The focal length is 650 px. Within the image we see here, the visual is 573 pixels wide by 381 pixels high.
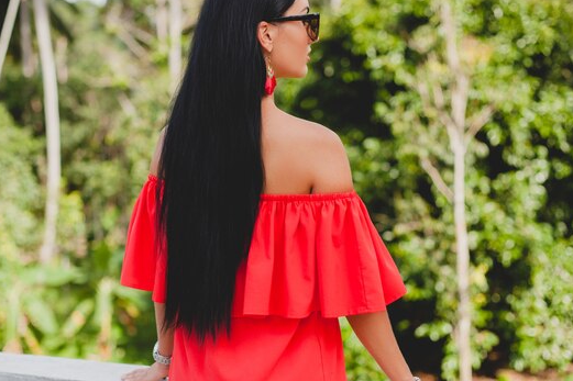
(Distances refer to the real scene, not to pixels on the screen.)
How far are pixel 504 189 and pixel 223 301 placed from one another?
5.64 metres

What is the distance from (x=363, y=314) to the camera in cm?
122

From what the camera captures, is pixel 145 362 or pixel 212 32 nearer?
pixel 212 32

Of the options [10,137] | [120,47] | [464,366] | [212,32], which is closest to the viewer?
[212,32]

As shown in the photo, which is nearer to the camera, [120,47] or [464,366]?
[464,366]

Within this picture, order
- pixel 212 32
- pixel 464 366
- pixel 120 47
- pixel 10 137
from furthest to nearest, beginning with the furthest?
pixel 120 47 > pixel 10 137 > pixel 464 366 > pixel 212 32

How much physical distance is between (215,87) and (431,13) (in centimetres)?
555

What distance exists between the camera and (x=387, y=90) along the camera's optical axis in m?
6.77

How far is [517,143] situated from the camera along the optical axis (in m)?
6.21

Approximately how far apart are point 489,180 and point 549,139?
678 mm

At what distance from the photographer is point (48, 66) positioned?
14.2 metres

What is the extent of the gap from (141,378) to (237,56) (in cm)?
83

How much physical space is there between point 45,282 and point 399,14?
5594 millimetres

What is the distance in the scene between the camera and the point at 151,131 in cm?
981

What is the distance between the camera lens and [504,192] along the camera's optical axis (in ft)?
21.0

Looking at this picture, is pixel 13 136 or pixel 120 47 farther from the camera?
pixel 120 47

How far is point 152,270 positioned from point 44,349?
21.1 feet

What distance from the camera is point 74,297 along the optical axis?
9.03 m

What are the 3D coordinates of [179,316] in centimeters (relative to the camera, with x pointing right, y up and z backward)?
(-21, -25, -127)

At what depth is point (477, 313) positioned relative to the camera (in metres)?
6.17

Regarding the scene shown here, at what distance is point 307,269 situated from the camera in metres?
1.18

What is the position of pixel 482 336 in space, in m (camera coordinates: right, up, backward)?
(1.87, -1.40, -6.27)

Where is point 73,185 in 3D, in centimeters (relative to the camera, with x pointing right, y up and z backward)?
(-548, 14, -1670)
